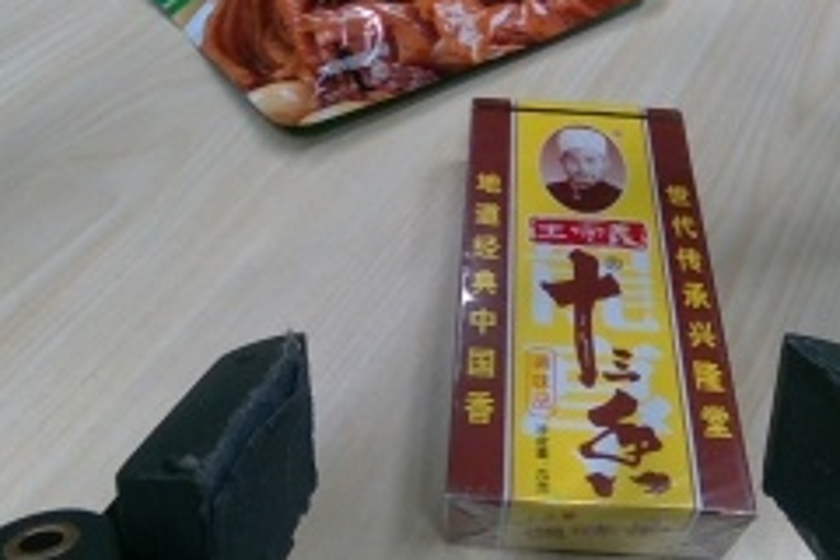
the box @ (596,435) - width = 57 millimeters
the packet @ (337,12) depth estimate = 250 millimeters
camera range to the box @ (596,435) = 149 millimeters
